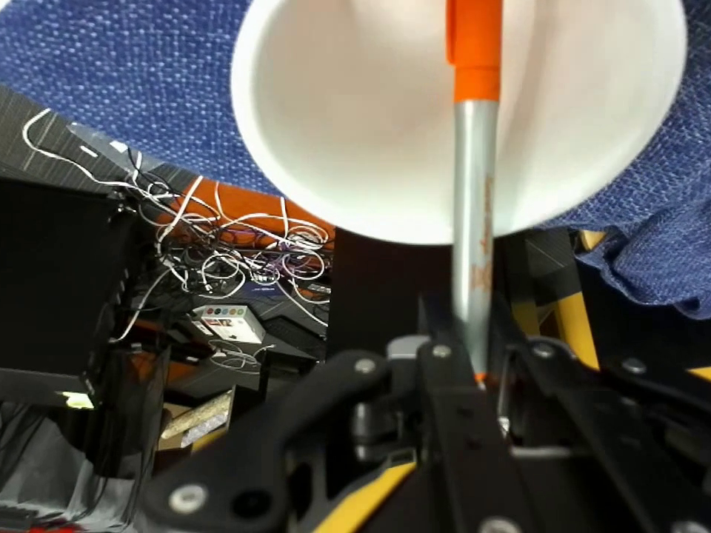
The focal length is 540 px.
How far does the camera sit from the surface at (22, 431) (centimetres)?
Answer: Somewhere near 133.1 centimetres.
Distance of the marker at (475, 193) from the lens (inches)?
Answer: The camera is 5.3 inches from the marker at (475, 193).
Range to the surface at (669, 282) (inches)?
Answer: Approximately 17.8 inches.
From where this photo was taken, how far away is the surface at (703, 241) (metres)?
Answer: About 0.405 metres.
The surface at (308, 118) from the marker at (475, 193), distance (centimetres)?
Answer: Just about 4.5 centimetres.
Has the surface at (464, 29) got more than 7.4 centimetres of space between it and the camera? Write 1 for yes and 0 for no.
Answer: 1
